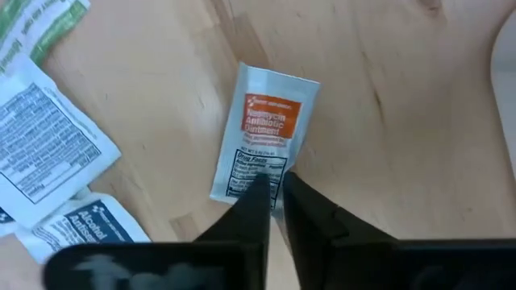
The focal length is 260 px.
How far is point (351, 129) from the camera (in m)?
0.09
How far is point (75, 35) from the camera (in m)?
0.08
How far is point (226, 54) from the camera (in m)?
0.08
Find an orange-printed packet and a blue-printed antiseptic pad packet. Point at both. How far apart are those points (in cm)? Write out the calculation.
Orange-printed packet: at (272, 96), depth ≈ 8.4 cm
Blue-printed antiseptic pad packet: at (92, 221), depth ≈ 10.3 cm
Offset across the image ≈ 8.4 cm
Depth offset = 10.3 − 8.4 = 1.9 cm
Total distance = √(offset across the image² + depth offset²) = √(8.4² + 1.9²) = 8.6 cm
